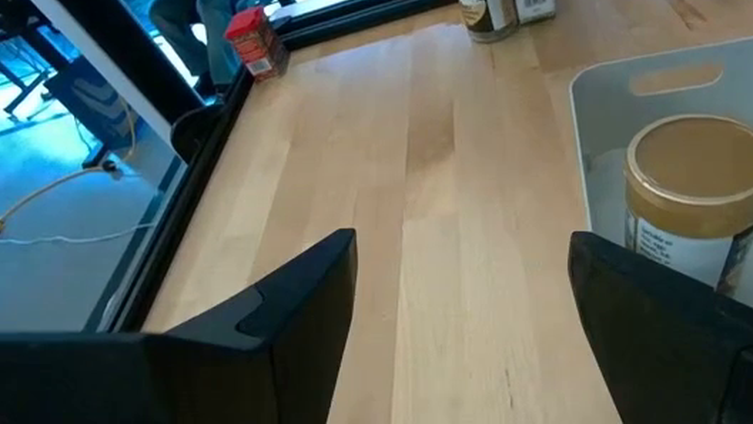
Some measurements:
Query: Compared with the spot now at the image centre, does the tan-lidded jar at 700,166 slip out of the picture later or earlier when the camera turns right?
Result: Later
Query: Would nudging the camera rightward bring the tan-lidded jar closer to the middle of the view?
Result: Yes
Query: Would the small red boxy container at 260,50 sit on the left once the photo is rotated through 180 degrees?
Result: No
